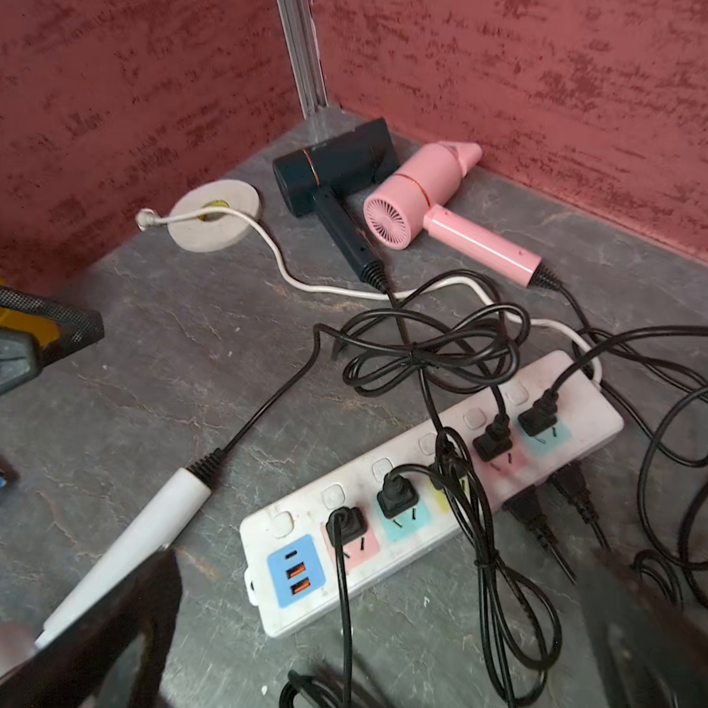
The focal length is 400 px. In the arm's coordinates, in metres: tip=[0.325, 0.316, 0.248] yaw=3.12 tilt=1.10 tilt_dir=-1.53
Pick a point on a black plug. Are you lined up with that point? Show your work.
Black plug: at (539, 417)
Going straight down, the gripper lands at: (415, 637)
Error right in the picture: about 0.101 m
Error up in the picture: about 0.130 m
Picture right, in the arm's axes = (cos(yaw), sin(yaw)) = (cos(3.12), sin(3.12)) = (-1.000, 0.022)
Picture up, in the arm's axes = (-sin(yaw), cos(yaw)) = (-0.022, -1.000)
Move = error right * picture right + error up * picture up = 0.101 * (-1.000, 0.022) + 0.130 * (-0.022, -1.000) = (-0.104, -0.128) m
New position = tip + move = (0.325, 0.316) + (-0.104, -0.128) = (0.221, 0.188) m
Length of the move = sqrt((-0.104)^2 + (-0.128)^2) = 0.165 m
Lined up (within 0.02 m)? 0.165 >= 0.02, so no
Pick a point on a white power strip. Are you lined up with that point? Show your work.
White power strip: at (288, 575)
Going straight down, the gripper lands at: (415, 637)
Error right in the picture: about -0.087 m
Error up in the picture: about 0.031 m
Picture right, in the arm's axes = (cos(yaw), sin(yaw)) = (cos(3.12), sin(3.12)) = (-1.000, 0.022)
Picture up, in the arm's axes = (-sin(yaw), cos(yaw)) = (-0.022, -1.000)
Move = error right * picture right + error up * picture up = -0.087 * (-1.000, 0.022) + 0.031 * (-0.022, -1.000) = (0.086, -0.033) m
New position = tip + move = (0.325, 0.316) + (0.086, -0.033) = (0.411, 0.283) m
Length of the move = sqrt(0.086^2 + (-0.033)^2) = 0.092 m
Lined up (within 0.02 m)? 0.092 >= 0.02, so no
